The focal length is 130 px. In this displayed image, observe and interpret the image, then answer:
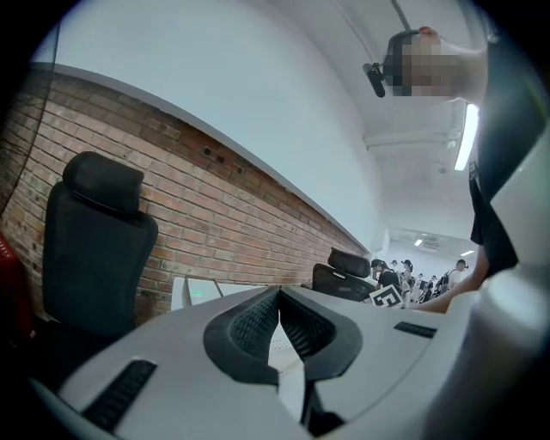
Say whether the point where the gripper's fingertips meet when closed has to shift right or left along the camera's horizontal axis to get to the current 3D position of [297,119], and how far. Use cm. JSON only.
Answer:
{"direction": "right", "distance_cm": 12.2}

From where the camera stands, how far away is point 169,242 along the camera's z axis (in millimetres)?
506

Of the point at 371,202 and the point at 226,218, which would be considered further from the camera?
the point at 371,202

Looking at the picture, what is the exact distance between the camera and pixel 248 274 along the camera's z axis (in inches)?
31.66

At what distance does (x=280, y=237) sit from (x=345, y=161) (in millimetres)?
1040

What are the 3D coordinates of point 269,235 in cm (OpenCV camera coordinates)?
(-5.8, 10.1, 87.2)

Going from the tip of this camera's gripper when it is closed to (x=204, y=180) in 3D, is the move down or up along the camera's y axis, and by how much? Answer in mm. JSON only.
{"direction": "up", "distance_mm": 258}

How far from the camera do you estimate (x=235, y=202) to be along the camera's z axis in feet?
2.277

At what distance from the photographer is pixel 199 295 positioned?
0.361 metres

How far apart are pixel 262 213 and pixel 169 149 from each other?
61.3cm

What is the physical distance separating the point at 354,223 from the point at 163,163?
1866 millimetres

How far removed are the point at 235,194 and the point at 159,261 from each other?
51.8 cm

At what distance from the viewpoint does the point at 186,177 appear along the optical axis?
20.51 inches

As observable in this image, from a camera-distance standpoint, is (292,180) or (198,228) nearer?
(198,228)

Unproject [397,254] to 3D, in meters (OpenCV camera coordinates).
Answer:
(3.927, 1.112, 3.304)

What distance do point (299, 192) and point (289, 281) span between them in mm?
753

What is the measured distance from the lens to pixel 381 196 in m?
2.627

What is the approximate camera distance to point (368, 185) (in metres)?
1.751

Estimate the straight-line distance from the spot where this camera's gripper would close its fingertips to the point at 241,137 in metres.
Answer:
0.629

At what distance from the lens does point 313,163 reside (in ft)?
2.829

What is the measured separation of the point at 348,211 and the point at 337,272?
770mm

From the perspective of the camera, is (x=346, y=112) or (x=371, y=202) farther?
(x=371, y=202)

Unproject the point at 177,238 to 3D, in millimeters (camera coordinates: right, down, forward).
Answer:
(-481, 84, 528)

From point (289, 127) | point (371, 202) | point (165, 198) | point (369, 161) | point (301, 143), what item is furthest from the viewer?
point (371, 202)

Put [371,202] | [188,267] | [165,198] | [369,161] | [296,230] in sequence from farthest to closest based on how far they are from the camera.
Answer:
[371,202] → [369,161] → [296,230] → [188,267] → [165,198]

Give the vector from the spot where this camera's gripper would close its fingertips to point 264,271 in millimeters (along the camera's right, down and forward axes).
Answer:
(-105, 309, 772)

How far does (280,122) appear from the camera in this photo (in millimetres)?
642
